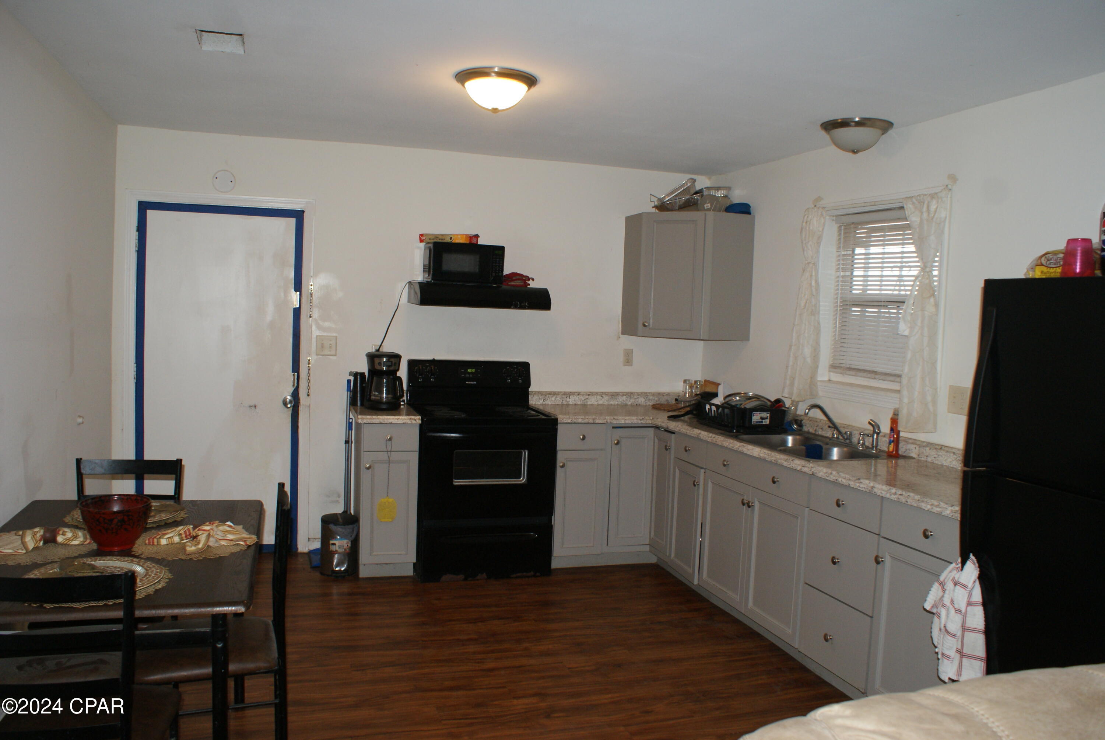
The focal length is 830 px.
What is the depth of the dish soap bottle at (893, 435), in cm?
375.7
